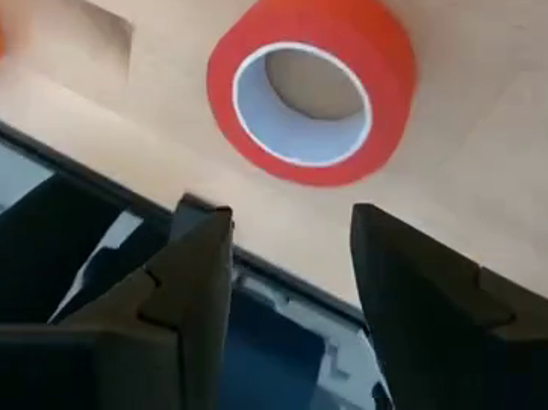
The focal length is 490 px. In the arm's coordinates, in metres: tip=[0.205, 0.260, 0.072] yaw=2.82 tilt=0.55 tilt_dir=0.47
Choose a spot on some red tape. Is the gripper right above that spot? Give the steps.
Red tape: at (309, 80)
Where the gripper would land: (363, 62)
Gap right in the picture ≈ -0.016 m
Gap up in the picture ≈ -0.012 m
Picture right, in the arm's axes = (cos(yaw), sin(yaw)) = (cos(2.82), sin(2.82)) = (-0.949, 0.316)
Picture up, in the arm's axes = (-sin(yaw), cos(yaw)) = (-0.316, -0.949)
Move = gap right × picture right + gap up × picture up = -0.016 × (-0.949, 0.316) + (-0.012) × (-0.316, -0.949) = (0.019, 0.006) m
Goal = tip + move = (0.205, 0.260) + (0.019, 0.006) = (0.224, 0.266) m
Length of the move = √(0.019² + 0.006²) = 0.01992 m
Lined up (within 0.02 m)? 0.01992 < 0.02, so yes
